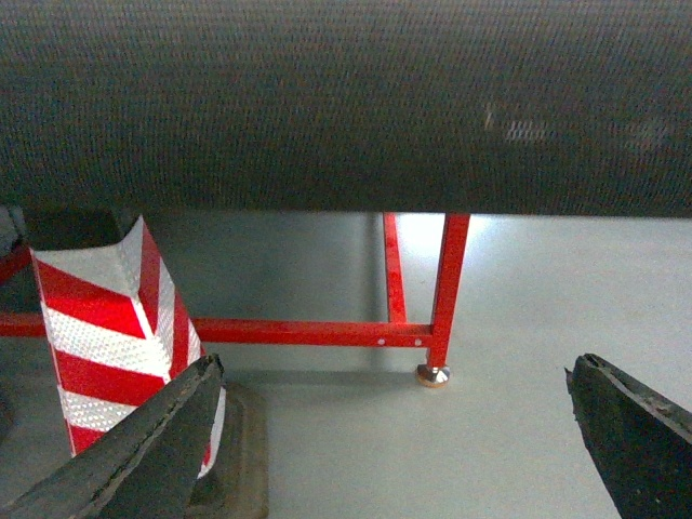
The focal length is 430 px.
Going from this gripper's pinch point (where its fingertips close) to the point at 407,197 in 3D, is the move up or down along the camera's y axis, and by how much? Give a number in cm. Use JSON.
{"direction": "up", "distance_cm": 4.6}

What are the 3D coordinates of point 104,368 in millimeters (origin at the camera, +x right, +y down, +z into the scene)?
(-327, 131, 567)

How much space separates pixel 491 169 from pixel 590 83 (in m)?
0.03

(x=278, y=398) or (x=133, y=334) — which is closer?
(x=133, y=334)

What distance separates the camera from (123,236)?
19.71 inches

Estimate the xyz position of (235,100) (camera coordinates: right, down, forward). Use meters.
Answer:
(-0.034, -0.048, 0.123)

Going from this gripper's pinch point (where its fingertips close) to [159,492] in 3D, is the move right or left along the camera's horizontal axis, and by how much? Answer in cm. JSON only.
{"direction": "left", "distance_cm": 4.3}

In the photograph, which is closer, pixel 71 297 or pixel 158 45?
pixel 158 45

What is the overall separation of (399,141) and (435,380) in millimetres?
852

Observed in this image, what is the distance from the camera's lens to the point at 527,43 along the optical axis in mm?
117

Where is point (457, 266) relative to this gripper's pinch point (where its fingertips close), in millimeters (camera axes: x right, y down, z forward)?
(191, -27, 736)

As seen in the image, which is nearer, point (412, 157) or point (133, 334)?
point (412, 157)

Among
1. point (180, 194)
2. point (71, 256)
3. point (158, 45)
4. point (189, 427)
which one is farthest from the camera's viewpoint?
point (71, 256)

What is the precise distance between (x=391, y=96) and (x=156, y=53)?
0.07m

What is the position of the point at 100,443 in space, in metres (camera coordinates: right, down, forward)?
(-0.042, 0.029, 0.071)

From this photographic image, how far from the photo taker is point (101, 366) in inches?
22.24

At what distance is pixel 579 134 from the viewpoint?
0.13m

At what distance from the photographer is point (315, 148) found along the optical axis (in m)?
0.13

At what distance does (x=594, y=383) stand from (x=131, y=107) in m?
0.14

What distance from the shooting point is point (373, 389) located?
0.92 metres

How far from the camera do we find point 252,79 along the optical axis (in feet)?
0.39

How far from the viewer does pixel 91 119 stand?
0.13 metres

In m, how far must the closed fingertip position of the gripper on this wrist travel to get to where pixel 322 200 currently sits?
0.06

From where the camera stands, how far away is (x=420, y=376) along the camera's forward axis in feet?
3.04

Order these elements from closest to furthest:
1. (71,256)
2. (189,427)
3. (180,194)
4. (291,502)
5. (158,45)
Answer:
(189,427)
(158,45)
(180,194)
(71,256)
(291,502)

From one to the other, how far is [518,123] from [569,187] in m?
0.03
